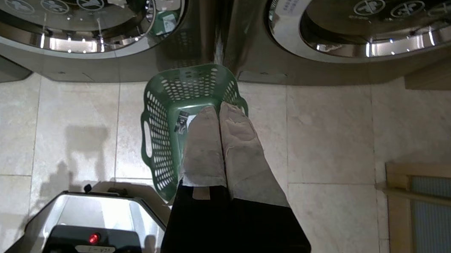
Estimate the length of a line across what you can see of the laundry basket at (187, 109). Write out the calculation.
Physical span ≈ 36.5 cm
Opposite edges: (143, 161), (224, 67)
Span in the image = √((224 − 143)² + (161 − 67)²) = 124 px
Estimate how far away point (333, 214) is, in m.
1.03
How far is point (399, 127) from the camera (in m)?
1.06
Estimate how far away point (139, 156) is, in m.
1.09
